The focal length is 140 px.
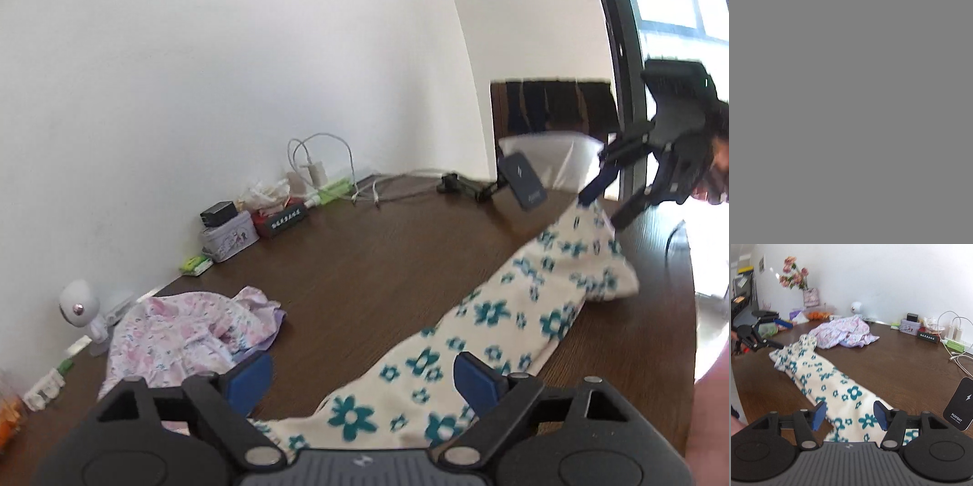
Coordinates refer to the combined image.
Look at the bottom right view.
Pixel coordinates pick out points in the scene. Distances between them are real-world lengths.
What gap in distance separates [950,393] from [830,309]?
3.118 feet

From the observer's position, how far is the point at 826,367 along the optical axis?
359 millimetres

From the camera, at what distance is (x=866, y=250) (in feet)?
2.098

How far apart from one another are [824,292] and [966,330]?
1039 millimetres

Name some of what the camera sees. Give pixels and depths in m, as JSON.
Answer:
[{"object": "small tin", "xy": [908, 326], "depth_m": 0.643}, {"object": "pink floral garment", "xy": [843, 333], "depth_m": 0.549}]

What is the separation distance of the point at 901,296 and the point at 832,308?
53.5 centimetres

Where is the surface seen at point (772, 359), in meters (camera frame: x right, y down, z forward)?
(-0.294, -0.021, 0.460)

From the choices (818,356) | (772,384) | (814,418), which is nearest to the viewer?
(814,418)

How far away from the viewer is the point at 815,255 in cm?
89.2

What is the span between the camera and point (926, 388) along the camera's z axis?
1.027 feet

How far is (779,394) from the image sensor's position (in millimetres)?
316

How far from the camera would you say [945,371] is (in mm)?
371

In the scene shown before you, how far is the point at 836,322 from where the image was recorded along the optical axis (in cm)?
62.9

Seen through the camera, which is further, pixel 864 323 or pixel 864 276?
pixel 864 276

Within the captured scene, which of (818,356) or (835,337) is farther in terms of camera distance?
(835,337)

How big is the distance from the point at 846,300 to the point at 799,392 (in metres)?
0.812

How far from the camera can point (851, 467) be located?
0.134 ft

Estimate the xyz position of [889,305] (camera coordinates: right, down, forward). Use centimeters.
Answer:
(21.8, -34.8, 73.9)
